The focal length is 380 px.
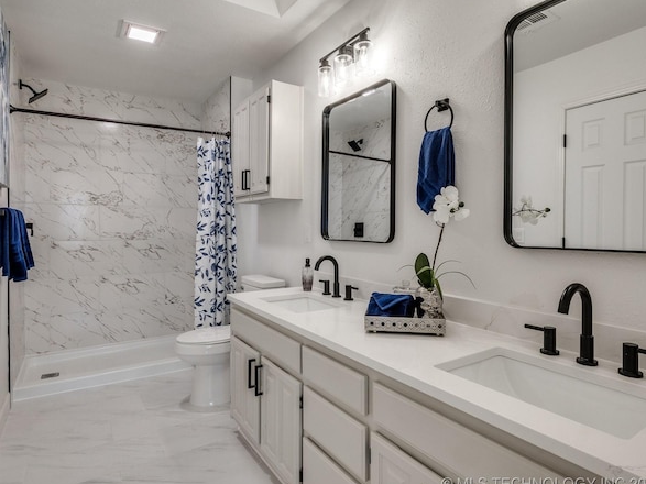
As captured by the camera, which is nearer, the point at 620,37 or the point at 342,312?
the point at 620,37

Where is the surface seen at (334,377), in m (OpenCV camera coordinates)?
(0.04, 0.48, 1.37)

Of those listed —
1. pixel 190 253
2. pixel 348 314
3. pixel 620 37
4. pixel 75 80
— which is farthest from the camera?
pixel 190 253

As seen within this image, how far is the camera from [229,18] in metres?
2.38

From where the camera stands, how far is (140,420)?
8.15ft

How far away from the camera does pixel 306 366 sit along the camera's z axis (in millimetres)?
1532

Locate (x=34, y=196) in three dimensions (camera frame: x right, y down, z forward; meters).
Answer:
(-2.62, -0.42, 3.42)

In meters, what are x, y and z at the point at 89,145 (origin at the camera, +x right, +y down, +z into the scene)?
(-2.26, -0.93, 3.65)

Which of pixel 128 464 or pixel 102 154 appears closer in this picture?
pixel 128 464

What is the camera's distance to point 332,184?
2357 mm

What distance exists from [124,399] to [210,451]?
3.36ft

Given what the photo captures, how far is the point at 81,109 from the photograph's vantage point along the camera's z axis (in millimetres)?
3623

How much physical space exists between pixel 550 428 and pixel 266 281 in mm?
2204

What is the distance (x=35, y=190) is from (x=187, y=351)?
224 cm

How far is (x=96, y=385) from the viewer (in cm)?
298

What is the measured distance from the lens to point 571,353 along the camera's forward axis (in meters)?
1.23

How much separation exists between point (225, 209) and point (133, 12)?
1458 mm

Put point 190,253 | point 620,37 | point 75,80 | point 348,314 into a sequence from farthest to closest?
1. point 190,253
2. point 75,80
3. point 348,314
4. point 620,37

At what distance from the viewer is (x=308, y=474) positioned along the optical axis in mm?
1533

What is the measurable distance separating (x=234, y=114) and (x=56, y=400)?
8.19 ft

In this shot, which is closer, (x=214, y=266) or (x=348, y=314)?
(x=348, y=314)

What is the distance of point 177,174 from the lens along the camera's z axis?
4110 mm

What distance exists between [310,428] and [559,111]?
4.73 feet
